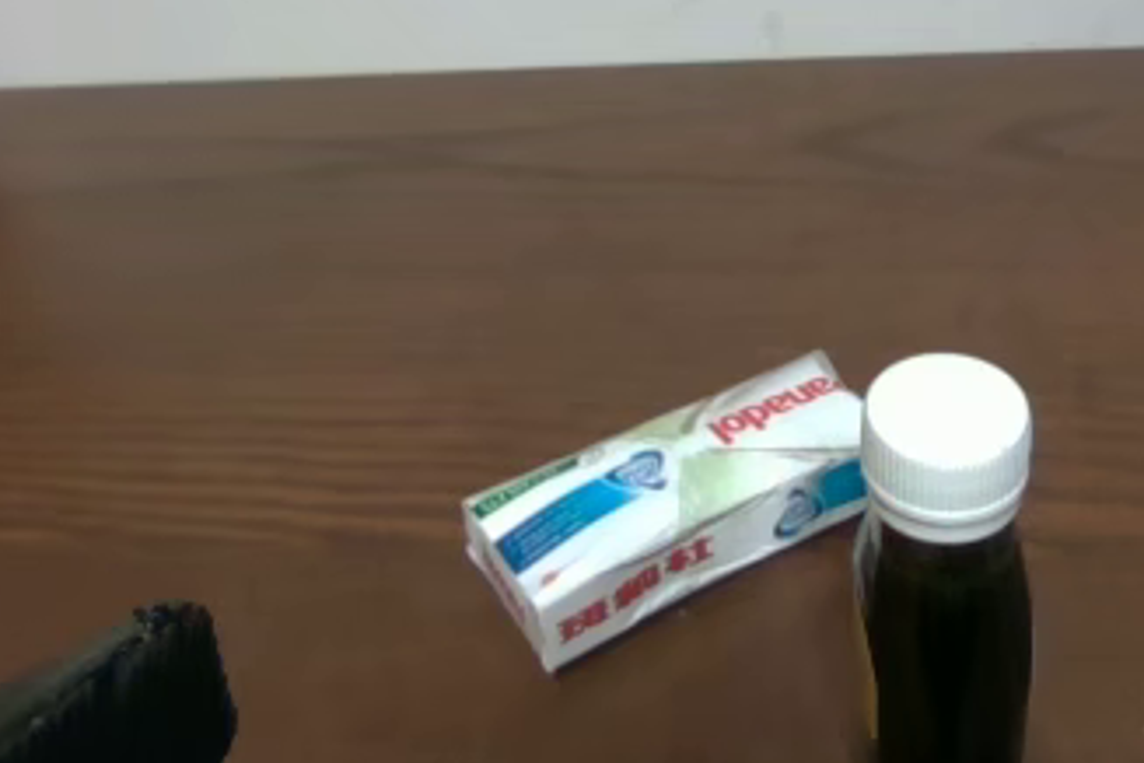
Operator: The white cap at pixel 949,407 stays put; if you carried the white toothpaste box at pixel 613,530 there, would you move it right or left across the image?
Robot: right
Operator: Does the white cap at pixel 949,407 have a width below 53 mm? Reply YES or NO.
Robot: YES
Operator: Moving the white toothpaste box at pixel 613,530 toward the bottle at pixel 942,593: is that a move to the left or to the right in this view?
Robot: right
